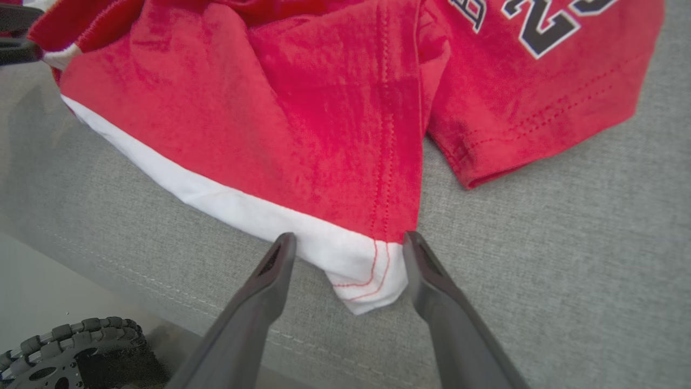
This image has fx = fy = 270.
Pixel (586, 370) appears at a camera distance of 85 mm.
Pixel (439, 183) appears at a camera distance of 110 mm.
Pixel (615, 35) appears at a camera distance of 85 mm.
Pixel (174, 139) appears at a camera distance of 136 mm.
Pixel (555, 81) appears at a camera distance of 93 mm.
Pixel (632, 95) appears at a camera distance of 82 mm.
